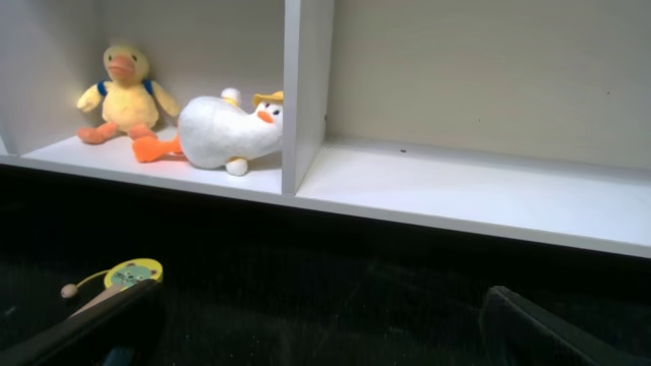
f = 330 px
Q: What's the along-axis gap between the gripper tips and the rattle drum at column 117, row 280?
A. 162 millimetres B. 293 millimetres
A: A.
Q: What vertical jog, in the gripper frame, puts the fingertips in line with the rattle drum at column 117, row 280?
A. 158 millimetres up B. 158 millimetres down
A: B.
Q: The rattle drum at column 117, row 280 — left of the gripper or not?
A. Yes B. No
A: A.
